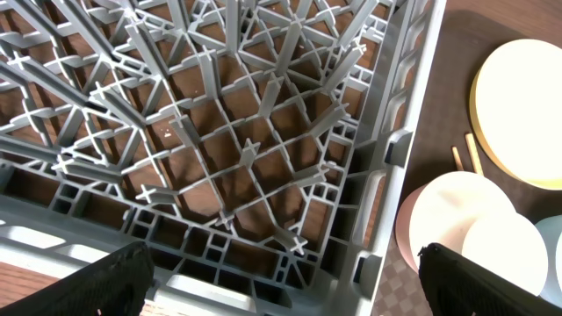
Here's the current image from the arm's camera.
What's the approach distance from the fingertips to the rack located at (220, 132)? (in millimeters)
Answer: 196
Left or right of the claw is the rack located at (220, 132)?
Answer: left
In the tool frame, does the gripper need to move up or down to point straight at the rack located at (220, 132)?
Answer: down
